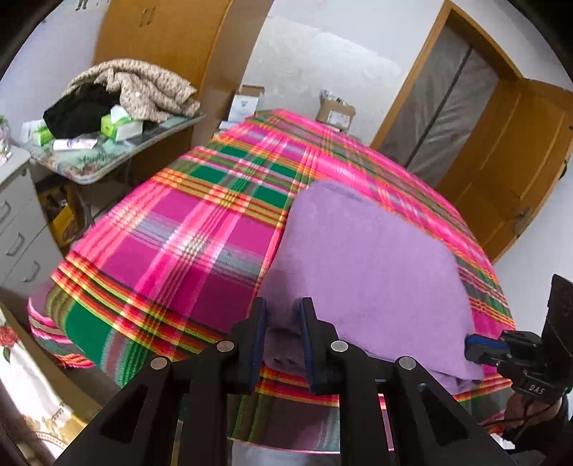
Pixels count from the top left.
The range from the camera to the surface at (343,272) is 148 mm.
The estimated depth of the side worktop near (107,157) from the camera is 375 mm.
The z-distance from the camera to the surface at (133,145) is 440 mm.
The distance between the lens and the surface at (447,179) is 1480 mm.
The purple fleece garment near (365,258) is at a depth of 163 mm.
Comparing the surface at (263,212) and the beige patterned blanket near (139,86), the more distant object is the beige patterned blanket near (139,86).
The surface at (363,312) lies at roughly 133 mm from the camera.
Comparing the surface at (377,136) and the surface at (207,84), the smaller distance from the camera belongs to the surface at (207,84).
